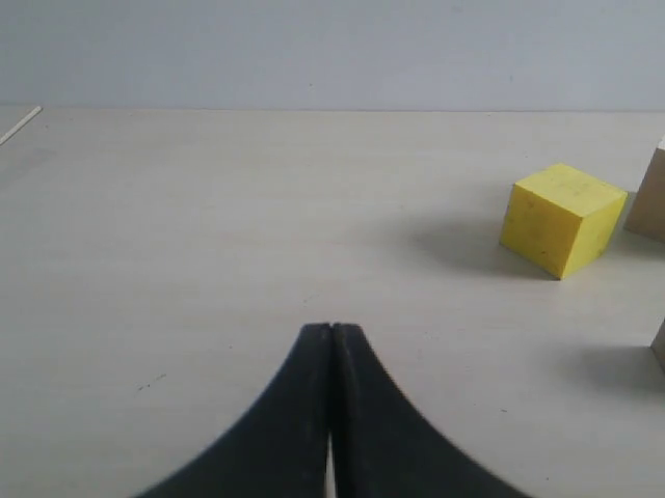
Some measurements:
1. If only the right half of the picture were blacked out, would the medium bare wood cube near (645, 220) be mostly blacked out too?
yes
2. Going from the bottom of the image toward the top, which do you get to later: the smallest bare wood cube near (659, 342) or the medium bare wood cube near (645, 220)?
the medium bare wood cube
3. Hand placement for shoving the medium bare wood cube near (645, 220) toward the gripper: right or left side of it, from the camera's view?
right
